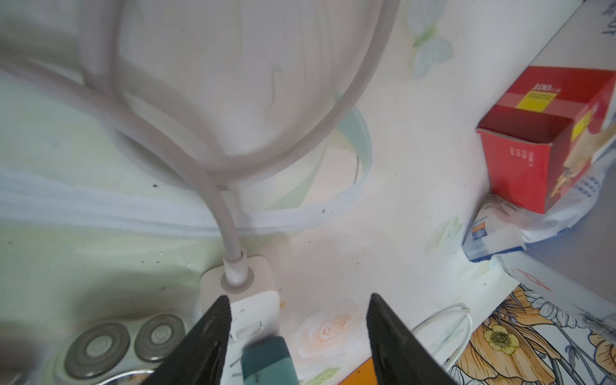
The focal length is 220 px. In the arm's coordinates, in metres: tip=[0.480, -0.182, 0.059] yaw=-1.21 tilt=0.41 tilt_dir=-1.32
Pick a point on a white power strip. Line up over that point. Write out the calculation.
White power strip: pixel (255, 301)
Spot straight below the gripper: (271, 237)
Gap right in the image ≈ -0.017 m
Gap up in the image ≈ -0.015 m
Image right, in the arm's axes = (cos(yaw), sin(yaw)) = (cos(-1.21), sin(-1.21)) = (0.353, -0.936)
Image up, in the arm's axes = (-sin(yaw), cos(yaw)) = (0.936, 0.353)
Move = gap right × image right + gap up × image up = -0.017 × (0.353, -0.936) + (-0.015) × (0.936, 0.353) = (-0.020, 0.011) m
Target = tip + move = (0.480, -0.182) + (-0.020, 0.011) = (0.460, -0.171) m
Distance to move = √((-0.020)² + 0.011²) = 0.023 m
Lined up before moving (within 0.02 m)? 0.023 ≥ 0.02, so no
